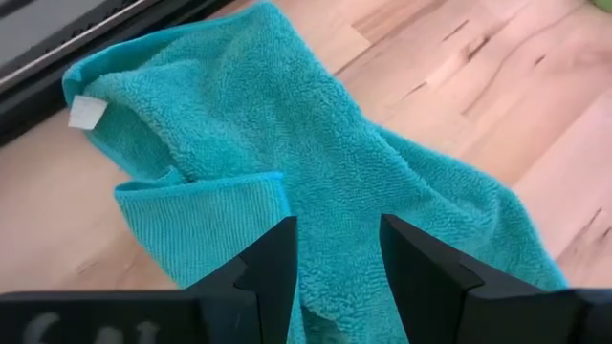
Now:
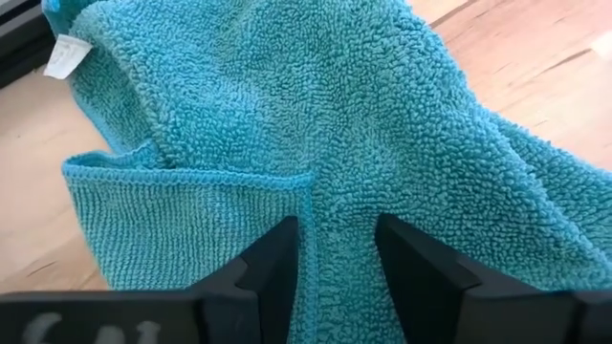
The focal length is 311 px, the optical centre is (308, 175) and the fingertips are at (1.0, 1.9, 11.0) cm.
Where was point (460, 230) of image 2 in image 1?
[371, 194]
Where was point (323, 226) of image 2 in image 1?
[293, 205]
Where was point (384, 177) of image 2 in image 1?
[324, 171]
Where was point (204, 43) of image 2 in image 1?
[192, 96]
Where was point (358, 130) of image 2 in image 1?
[304, 144]
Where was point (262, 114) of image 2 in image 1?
[242, 140]
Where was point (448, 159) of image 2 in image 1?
[357, 154]
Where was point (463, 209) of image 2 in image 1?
[370, 181]
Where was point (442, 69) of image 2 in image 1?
[347, 106]
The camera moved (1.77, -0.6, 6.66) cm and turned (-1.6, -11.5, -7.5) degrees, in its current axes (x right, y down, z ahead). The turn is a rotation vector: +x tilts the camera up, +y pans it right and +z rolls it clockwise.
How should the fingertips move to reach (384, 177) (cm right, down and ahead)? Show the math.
Same point in image 1: (324, 171)
Lens distortion: small
Corrected for the turn = (324, 171) rotated by (1.6, 11.5, 7.5) degrees = (389, 168)
Parallax in y = 168 - 177 = -9 px, too small to triangulate
Estimated depth ≈ 10.2 cm
Right of the camera = (x - centre x) · depth / focal length = (384 - 308) · 10.2 / 311 = 2.5 cm
Down from the camera = (y - centre y) · depth / focal length = (177 - 175) · 10.2 / 311 = 0.1 cm
From the fingertips = (right, down, depth) - fingertips = (2.5, 0.1, 10.2) - (1.0, 1.9, 11.0) = (1.5, -1.8, -0.8) cm
Between the fingers? no
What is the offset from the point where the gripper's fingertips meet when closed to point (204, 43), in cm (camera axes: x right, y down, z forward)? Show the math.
Same point in image 1: (192, 96)
Lens distortion: small
Corrected for the turn = (192, 96) rotated by (1.6, 11.5, 7.5) degrees = (269, 81)
Parallax in x = 269 - 204 = 65 px
Pixels from centre = 269 - 308 = -39 px
Depth = (focal length · move right - pixels from centre · move ahead) / parallax = (311 · 1.77 - (-39) · 6.66) / 65 = (550.47 - (-259.74)) / 65 = 810.21 / 65 = 12.5 cm
Right of the camera ≈ -4.3 cm
Down from the camera ≈ -5.4 cm
From the fingertips = (right, down, depth) - fingertips = (-4.3, -5.4, 12.5) - (1.0, 1.9, 11.0) = (-5.3, -7.3, 1.5) cm
Between the fingers? no
